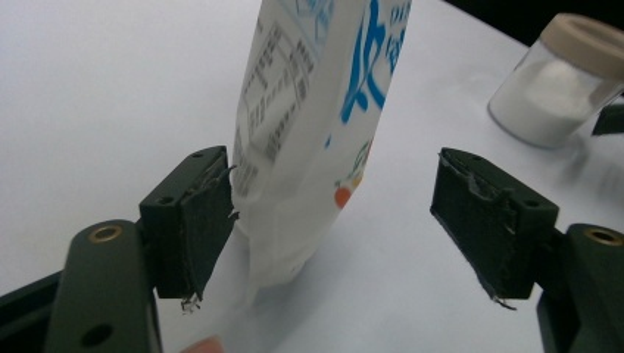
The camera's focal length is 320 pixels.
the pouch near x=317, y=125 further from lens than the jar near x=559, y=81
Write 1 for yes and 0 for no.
0
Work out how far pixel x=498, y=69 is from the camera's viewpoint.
407 millimeters
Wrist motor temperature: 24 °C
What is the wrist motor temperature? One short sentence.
The wrist motor temperature is 24 °C.
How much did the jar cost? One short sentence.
I can't tell the jar's price from a photo.
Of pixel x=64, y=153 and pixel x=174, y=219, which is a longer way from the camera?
pixel x=64, y=153
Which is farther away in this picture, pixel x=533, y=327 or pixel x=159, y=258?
pixel x=533, y=327
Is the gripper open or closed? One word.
Open
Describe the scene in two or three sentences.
Two black gripper fingers with worn edges reach in from the left and right over a white surface. A white package with blue lettering and a small colourful print stands between them. A clear jar with a tan lid and white contents is at the upper right.
